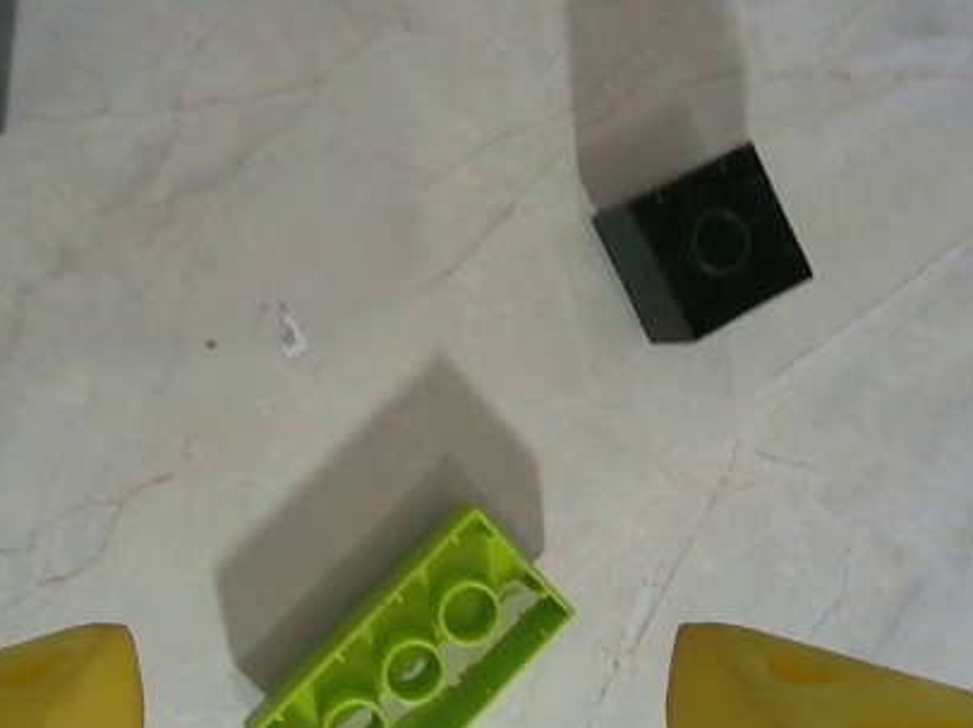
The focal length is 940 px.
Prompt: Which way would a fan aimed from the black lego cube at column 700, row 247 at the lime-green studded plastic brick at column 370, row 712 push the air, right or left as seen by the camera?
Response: Left.

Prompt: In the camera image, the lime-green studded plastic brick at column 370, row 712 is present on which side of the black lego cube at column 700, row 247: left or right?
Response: Left.

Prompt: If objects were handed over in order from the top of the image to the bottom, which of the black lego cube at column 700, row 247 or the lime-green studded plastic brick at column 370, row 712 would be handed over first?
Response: The black lego cube.

